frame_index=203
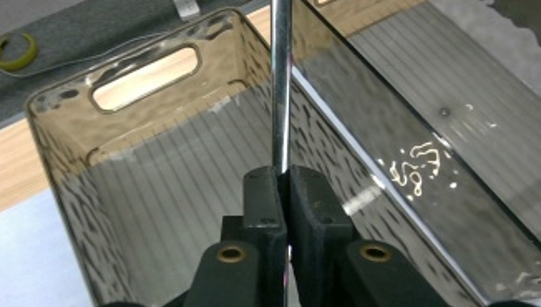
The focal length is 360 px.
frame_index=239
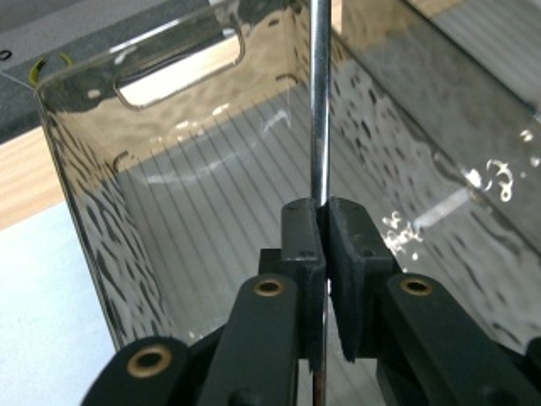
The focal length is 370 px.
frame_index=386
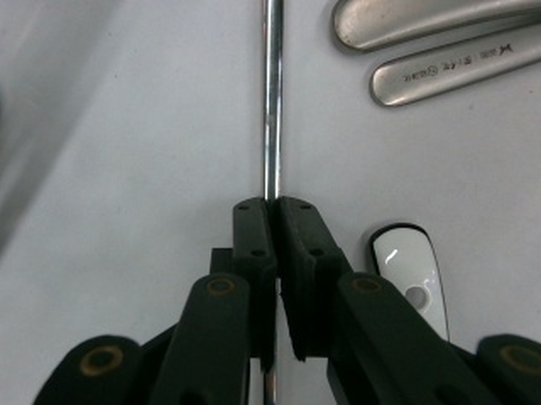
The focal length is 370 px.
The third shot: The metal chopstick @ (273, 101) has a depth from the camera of 10.7 cm.
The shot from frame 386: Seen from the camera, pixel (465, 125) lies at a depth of 11.2 cm.
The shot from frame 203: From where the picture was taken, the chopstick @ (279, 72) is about 8.7 cm away.
